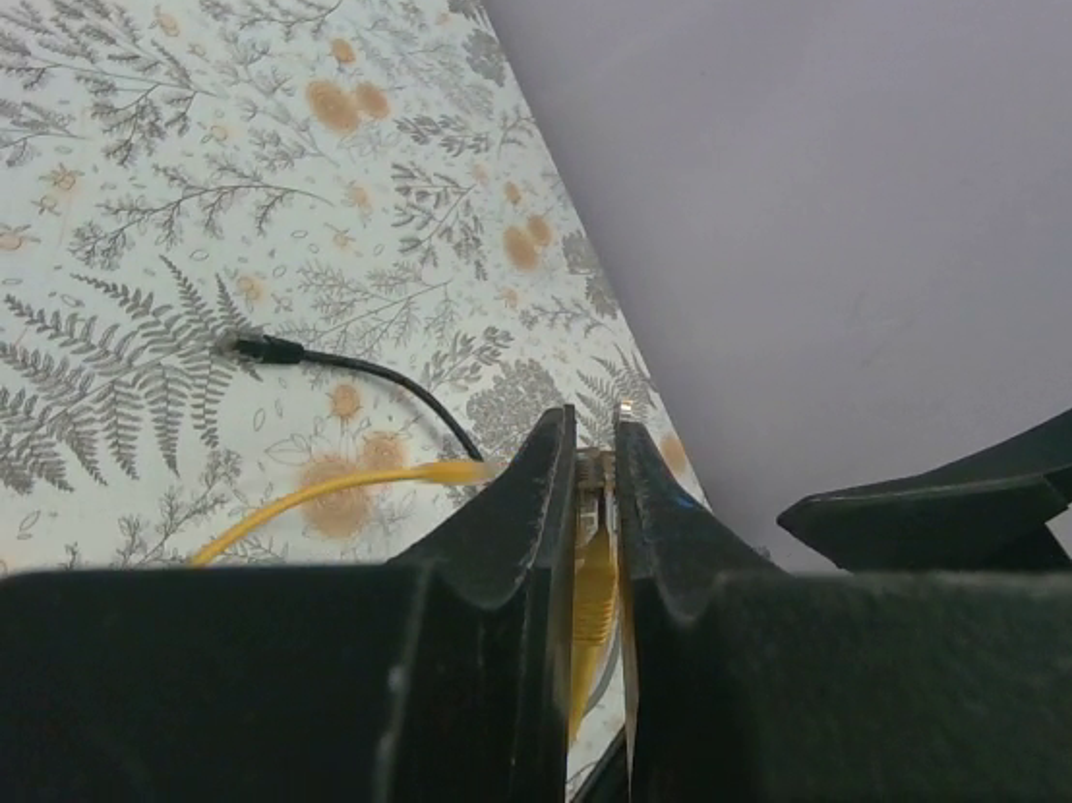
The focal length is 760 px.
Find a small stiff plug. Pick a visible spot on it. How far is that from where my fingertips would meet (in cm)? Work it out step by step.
Where the fingertips would meet: pixel (597, 437), depth ≈ 14.9 cm
Small stiff plug: pixel (256, 347), depth ≈ 38.8 cm
Forward = object depth - fingertip depth = 38.8 - 14.9 = 23.9 cm
Right of the fingertips ≈ -17.7 cm
Down from the fingertips ≈ -1.7 cm
Straight-line distance = sqrt(forward^2 + right^2 + down^2) = sqrt(23.9^2 + (-17.7)^2 + (-1.7)^2) = 29.8 cm
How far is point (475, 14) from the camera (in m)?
0.701
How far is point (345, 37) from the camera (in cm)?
54.4
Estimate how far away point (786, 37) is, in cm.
64.0
